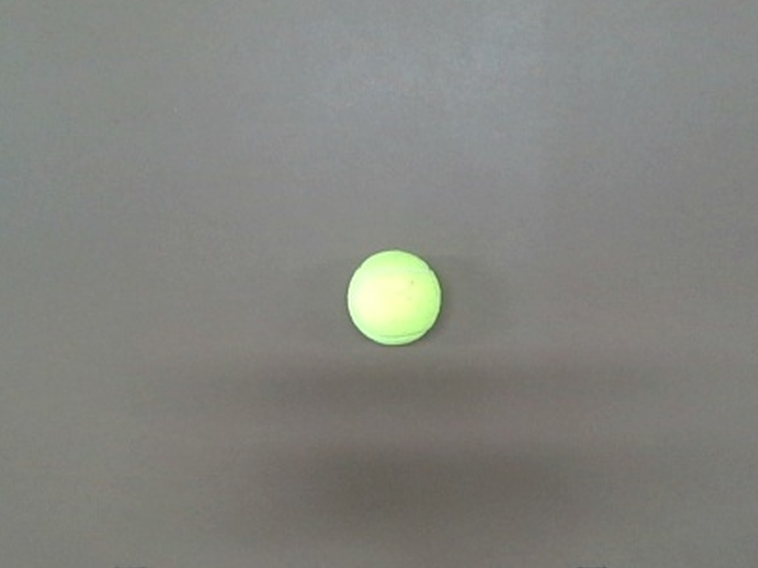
what is distance of the tennis ball to the camera
Answer:
482 mm
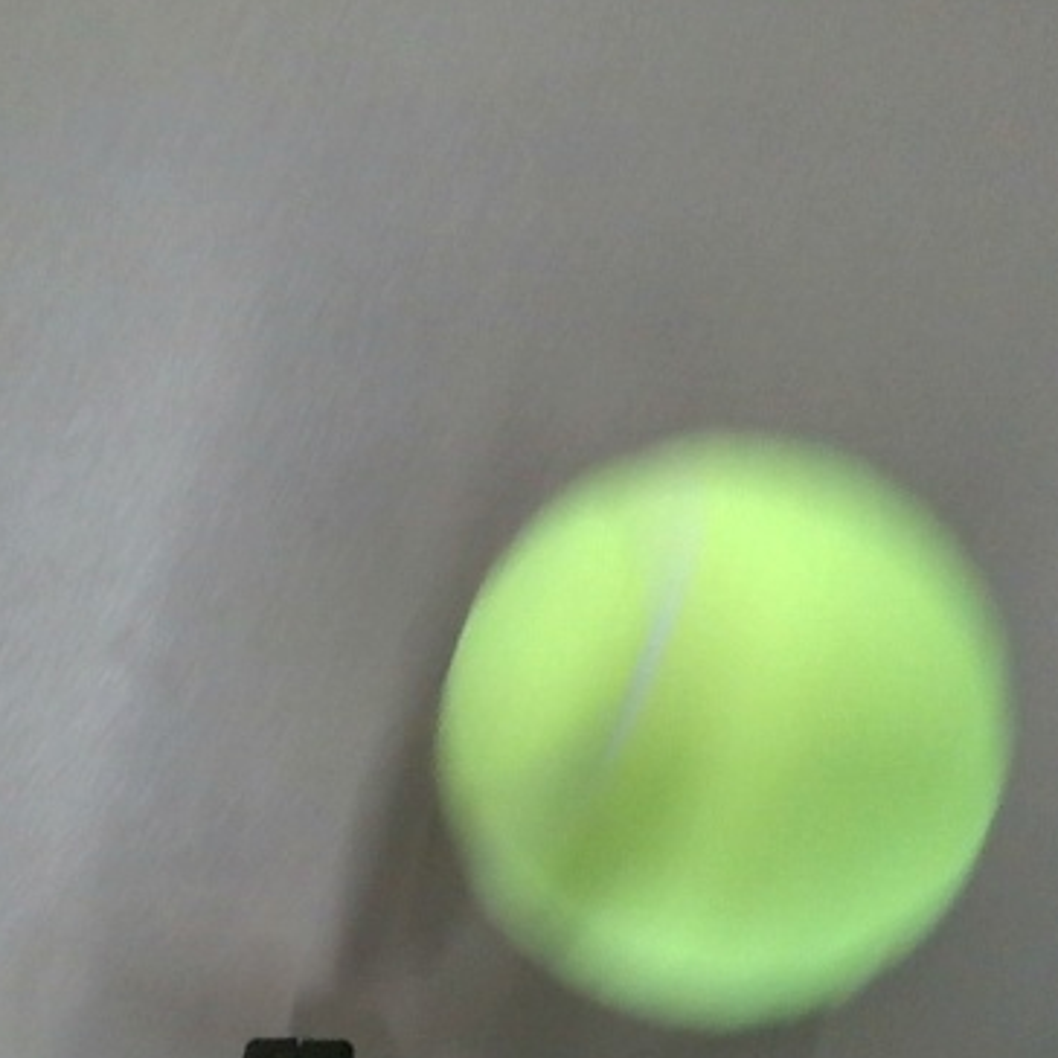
what is distance of the tennis ball to the camera
Answer:
153 mm
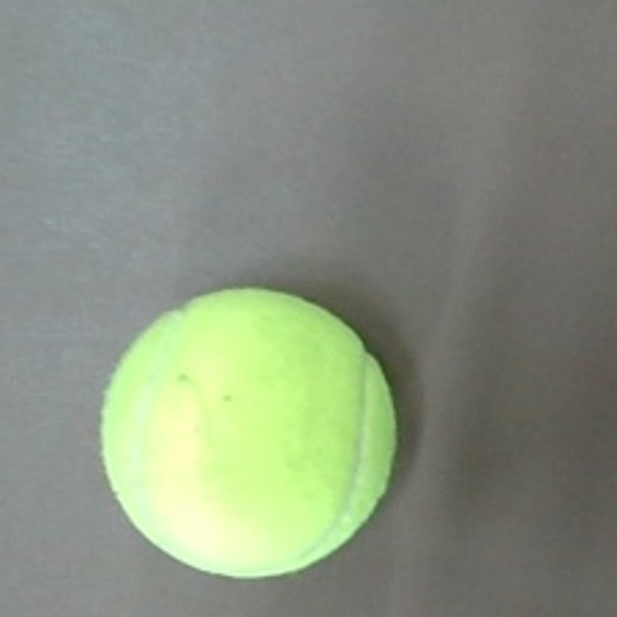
what is distance of the tennis ball to the camera
Answer:
208 mm
